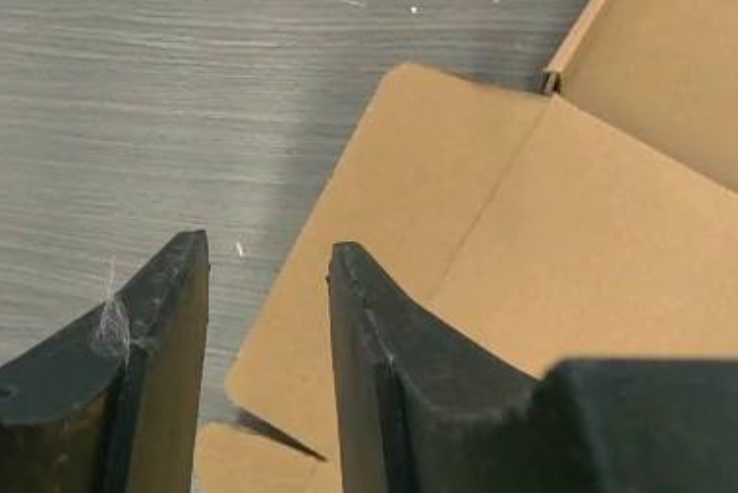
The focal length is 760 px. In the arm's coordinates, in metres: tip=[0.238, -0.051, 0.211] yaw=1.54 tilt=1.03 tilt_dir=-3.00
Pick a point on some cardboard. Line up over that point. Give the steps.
Cardboard: at (681, 203)
Where the gripper would land: (386, 252)
Error right in the picture ≈ 0.109 m
Error up in the picture ≈ 0.016 m
Picture right, in the arm's axes = (cos(yaw), sin(yaw)) = (cos(1.54), sin(1.54)) = (0.031, 1.000)
Picture up, in the arm's axes = (-sin(yaw), cos(yaw)) = (-1.000, 0.031)
Move = error right · picture right + error up · picture up = 0.109 · (0.031, 1.000) + 0.016 · (-1.000, 0.031) = (-0.013, 0.109) m
Target = tip + move = (0.238, -0.051) + (-0.013, 0.109) = (0.225, 0.058) m
Distance to move = √((-0.013)² + 0.109²) = 0.110 m
Lined up to begin with (within 0.02 m)? 0.110 ≥ 0.02, so no
